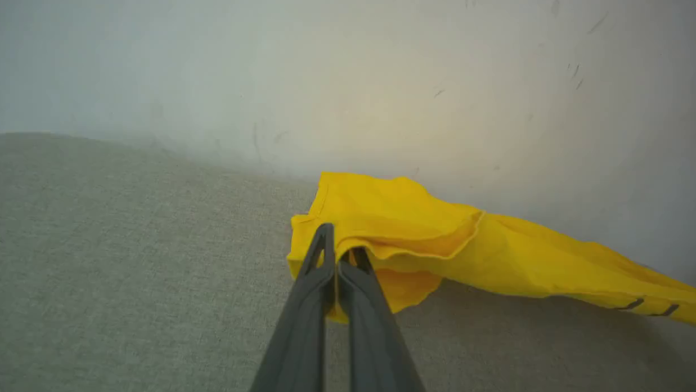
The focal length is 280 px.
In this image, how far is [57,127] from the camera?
1.391 feet

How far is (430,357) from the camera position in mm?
193

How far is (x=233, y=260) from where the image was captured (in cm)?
22.1

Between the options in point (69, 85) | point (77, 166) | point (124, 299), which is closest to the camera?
point (124, 299)

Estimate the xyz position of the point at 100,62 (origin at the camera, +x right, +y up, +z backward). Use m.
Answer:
(-0.337, 0.182, -0.358)

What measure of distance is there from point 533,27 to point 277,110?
1.118 ft

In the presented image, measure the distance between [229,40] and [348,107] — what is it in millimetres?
172

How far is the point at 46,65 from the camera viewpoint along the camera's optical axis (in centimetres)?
35.8

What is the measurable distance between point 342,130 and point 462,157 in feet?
0.65

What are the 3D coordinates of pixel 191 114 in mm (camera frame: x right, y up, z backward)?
(-234, 121, -407)

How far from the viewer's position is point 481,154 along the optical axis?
44.0 centimetres

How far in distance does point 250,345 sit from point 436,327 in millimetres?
133

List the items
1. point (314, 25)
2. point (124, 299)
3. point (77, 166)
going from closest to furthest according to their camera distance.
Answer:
1. point (124, 299)
2. point (77, 166)
3. point (314, 25)

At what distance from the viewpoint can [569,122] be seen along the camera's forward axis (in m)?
0.40

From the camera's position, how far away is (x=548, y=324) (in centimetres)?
23.7

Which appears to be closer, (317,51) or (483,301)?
(483,301)

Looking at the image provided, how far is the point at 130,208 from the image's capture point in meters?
0.24

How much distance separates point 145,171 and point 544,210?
631 mm

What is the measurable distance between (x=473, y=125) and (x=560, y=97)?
0.12 meters

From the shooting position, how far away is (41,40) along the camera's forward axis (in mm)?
336

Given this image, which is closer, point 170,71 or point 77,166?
point 77,166

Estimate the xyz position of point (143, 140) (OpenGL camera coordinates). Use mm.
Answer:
(-331, 89, -438)
